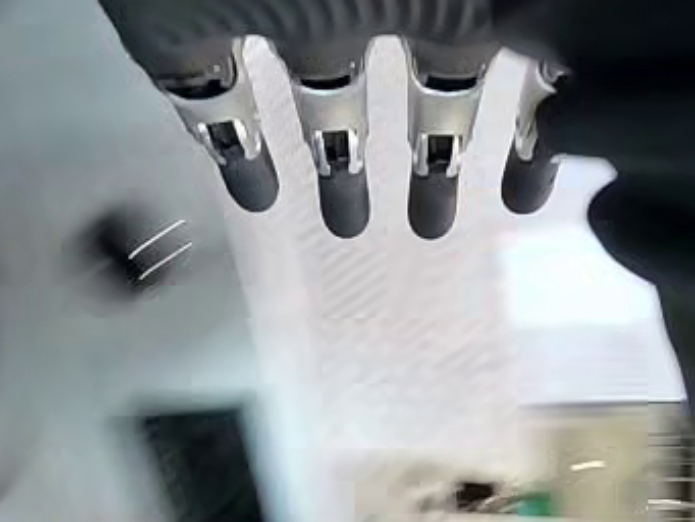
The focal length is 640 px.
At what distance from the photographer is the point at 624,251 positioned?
0.231ft

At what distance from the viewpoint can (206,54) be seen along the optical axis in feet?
0.334

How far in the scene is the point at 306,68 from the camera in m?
0.108

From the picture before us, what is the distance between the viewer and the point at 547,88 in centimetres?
9.9

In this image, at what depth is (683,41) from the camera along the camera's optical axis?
2.09 inches

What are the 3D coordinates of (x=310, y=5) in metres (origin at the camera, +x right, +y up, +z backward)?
(-0.004, 0.032, -0.086)

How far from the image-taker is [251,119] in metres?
0.157

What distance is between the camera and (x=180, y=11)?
0.293ft

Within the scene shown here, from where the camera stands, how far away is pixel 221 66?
116mm

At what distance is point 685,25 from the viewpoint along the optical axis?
5.2 centimetres
